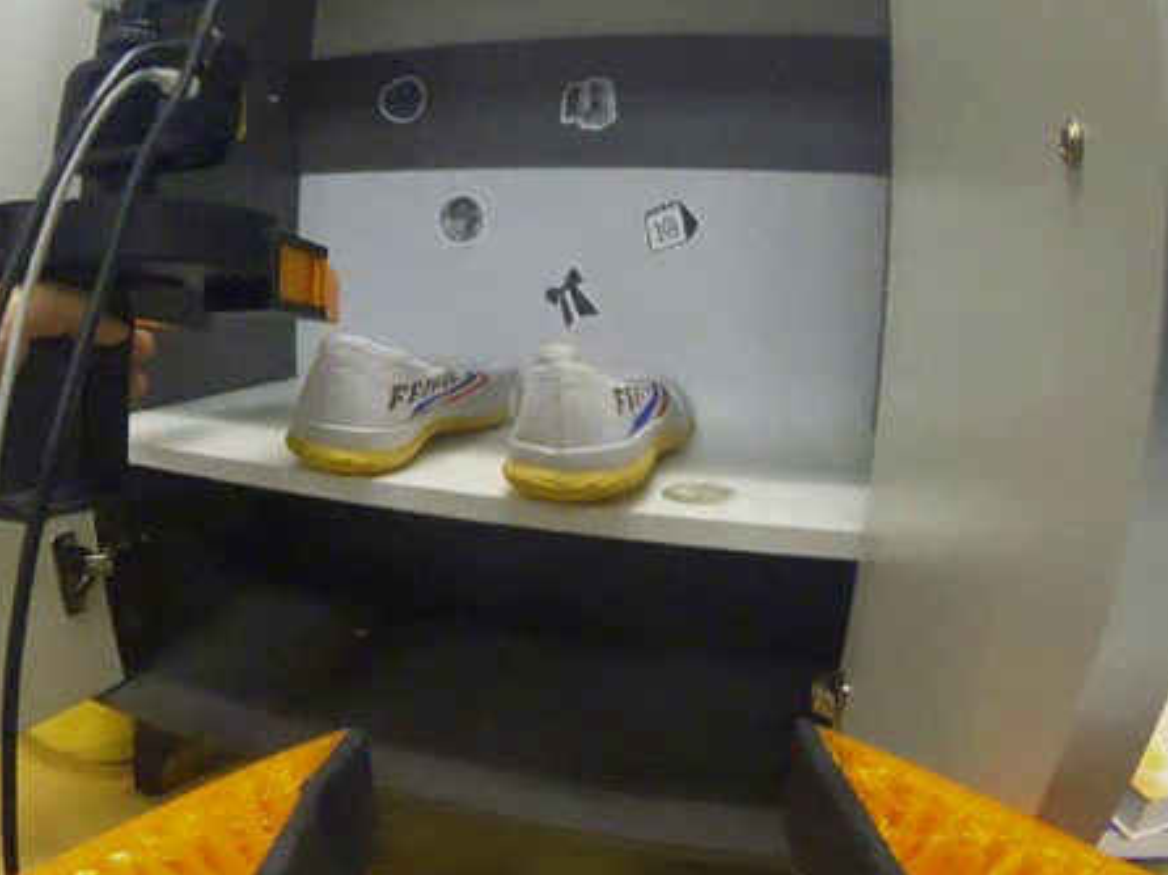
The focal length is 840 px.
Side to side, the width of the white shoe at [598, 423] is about 6.8 centimetres.
